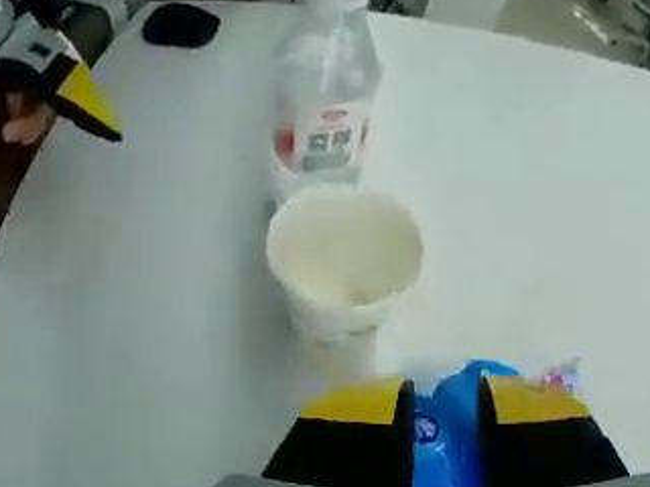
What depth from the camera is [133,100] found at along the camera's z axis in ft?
1.24

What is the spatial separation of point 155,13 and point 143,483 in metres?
0.47

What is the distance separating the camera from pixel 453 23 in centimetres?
183.2

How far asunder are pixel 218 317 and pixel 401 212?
13.2 cm

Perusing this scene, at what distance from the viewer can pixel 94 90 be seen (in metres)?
0.18

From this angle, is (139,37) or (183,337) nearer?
(183,337)

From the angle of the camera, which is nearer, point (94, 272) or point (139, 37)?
point (94, 272)

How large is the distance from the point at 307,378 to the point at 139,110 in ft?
0.94

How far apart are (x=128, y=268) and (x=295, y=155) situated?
14.2 centimetres

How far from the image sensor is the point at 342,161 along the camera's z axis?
0.792 ft

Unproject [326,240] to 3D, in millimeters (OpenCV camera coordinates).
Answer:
(1, -2, 225)

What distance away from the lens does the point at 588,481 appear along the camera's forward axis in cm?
5.8

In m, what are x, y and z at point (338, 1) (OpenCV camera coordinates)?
(0.001, -0.112, 0.180)

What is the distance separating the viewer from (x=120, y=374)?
0.757 ft

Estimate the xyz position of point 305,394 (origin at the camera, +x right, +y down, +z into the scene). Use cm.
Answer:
(-1.4, 8.5, 23.5)

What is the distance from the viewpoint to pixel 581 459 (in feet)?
0.21

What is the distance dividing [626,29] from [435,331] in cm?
364.1

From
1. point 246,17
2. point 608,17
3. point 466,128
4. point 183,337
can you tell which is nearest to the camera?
point 183,337

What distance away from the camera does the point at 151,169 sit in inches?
12.89

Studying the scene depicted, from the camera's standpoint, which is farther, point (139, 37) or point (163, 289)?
point (139, 37)

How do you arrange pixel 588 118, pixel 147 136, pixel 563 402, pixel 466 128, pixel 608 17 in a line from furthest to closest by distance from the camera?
pixel 608 17
pixel 588 118
pixel 466 128
pixel 147 136
pixel 563 402

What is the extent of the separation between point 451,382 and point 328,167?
13.2cm

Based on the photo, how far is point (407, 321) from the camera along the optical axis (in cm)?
26.6
